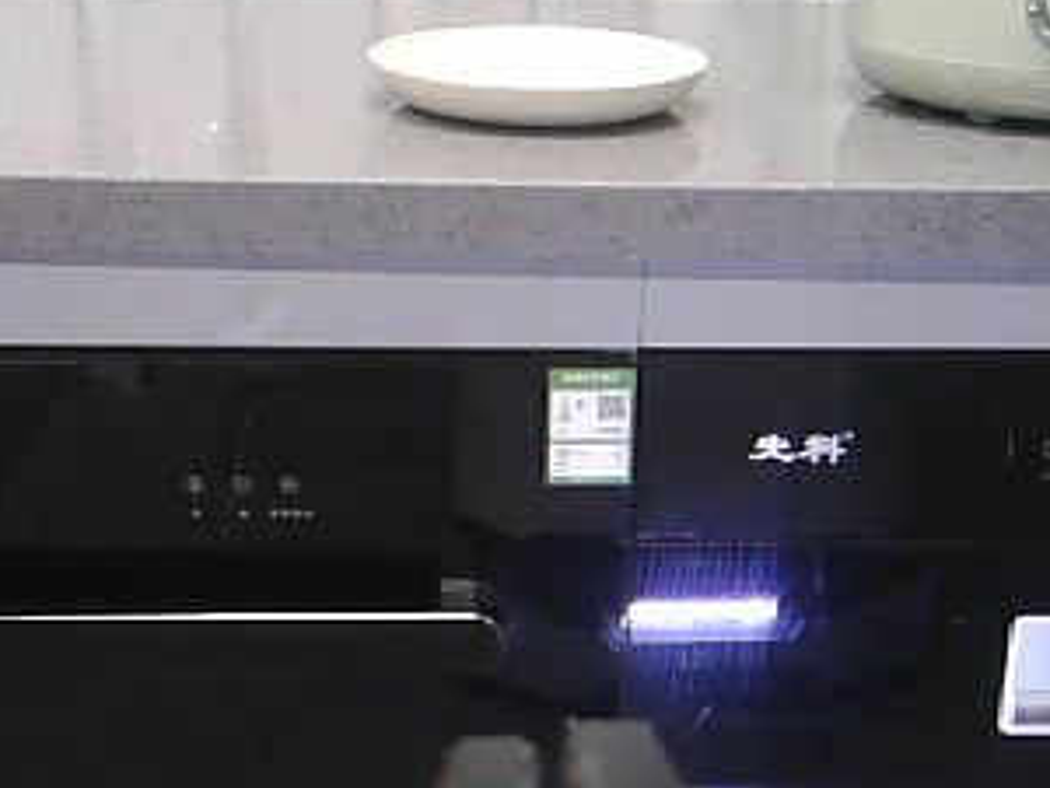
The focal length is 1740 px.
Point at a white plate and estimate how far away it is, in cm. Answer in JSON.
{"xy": [446, 82], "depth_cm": 94.0}
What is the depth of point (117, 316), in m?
0.840
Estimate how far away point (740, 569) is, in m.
0.919
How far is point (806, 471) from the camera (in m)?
0.896
